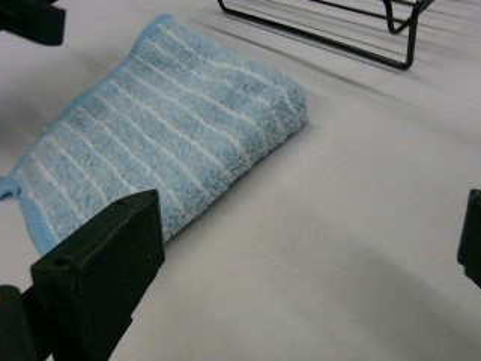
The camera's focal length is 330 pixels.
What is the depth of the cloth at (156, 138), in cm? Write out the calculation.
Physical size ≈ 16.2 cm
Endpoints: (37, 249), (242, 59)
Apparent size = sqrt((242 - 37)^2 + (249 - 59)^2) = 280 px
Depth = focal length * physical size / apparent size = 330 * 16.2 / 280 = 19.1 cm
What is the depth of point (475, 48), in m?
0.207
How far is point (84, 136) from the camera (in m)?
0.209
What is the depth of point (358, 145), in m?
0.182
